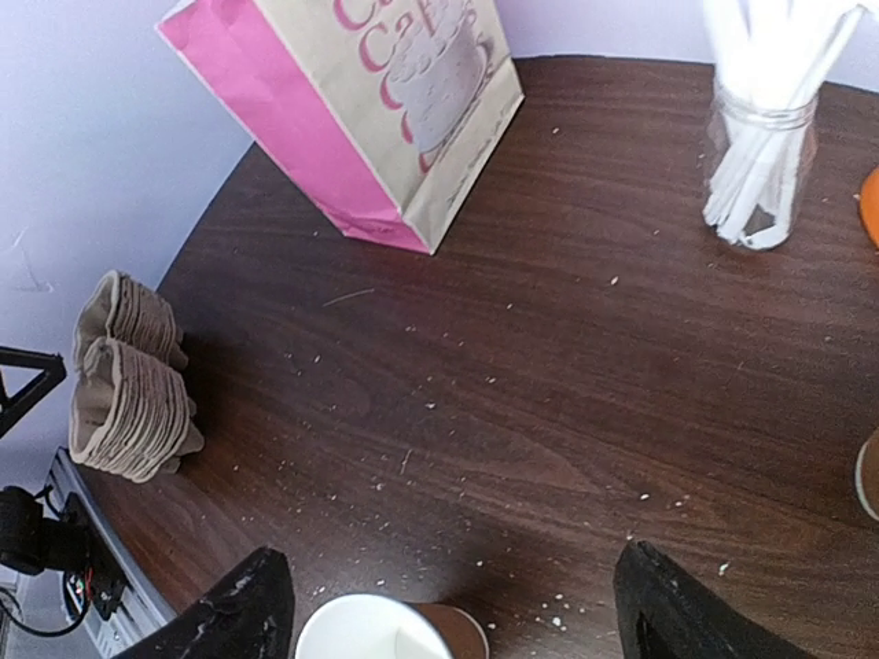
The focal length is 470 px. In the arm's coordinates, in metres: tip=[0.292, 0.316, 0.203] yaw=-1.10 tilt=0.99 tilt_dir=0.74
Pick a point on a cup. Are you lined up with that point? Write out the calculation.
Cup: at (355, 625)
Spot straight below the gripper: (575, 567)
Gap right in the image ≈ -0.092 m
Gap up in the image ≈ -0.026 m
Image right, in the arm's axes = (cos(yaw), sin(yaw)) = (cos(-1.10), sin(-1.10)) = (0.454, -0.891)
Image up, in the arm's axes = (-sin(yaw), cos(yaw)) = (0.891, 0.454)
Move = gap right × image right + gap up × image up = -0.092 × (0.454, -0.891) + (-0.026) × (0.891, 0.454) = (-0.065, 0.070) m
Goal = tip + move = (0.292, 0.316) + (-0.065, 0.070) = (0.227, 0.386) m
Length of the move = √((-0.065)² + 0.070²) = 0.096 m
Lined up (within 0.02 m)? 0.096 ≥ 0.02, so no
